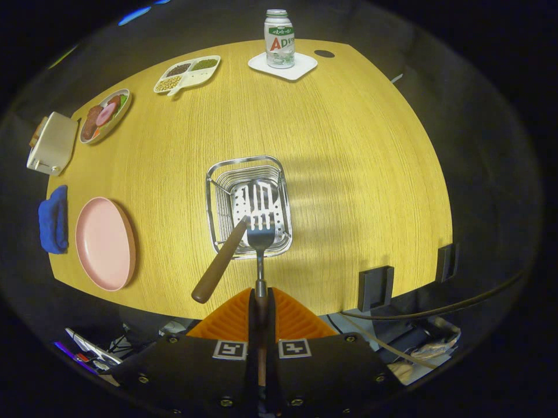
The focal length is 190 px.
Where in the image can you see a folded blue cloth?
[54, 219]

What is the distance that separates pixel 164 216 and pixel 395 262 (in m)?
0.40

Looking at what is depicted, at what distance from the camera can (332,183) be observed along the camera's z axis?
0.28 metres

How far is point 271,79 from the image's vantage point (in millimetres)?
302

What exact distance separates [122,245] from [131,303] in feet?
0.52

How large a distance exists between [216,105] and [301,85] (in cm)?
17.9

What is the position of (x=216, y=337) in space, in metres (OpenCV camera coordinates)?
(-0.030, 0.076, 0.070)

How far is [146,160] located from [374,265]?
1.516 ft

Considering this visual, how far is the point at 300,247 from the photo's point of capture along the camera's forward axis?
267 mm

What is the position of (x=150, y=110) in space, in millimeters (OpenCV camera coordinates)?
(-291, -271, 295)

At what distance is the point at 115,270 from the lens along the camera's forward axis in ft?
0.82

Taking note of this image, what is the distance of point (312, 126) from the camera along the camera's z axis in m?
0.29

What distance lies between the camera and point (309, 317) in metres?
0.09

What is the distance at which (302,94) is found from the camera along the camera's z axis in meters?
0.30

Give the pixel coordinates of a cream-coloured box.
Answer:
(53, 144)

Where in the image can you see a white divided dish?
(186,73)

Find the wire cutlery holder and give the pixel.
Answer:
(213, 197)

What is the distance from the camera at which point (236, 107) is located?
295mm

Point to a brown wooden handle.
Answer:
(217, 263)

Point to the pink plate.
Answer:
(104,244)
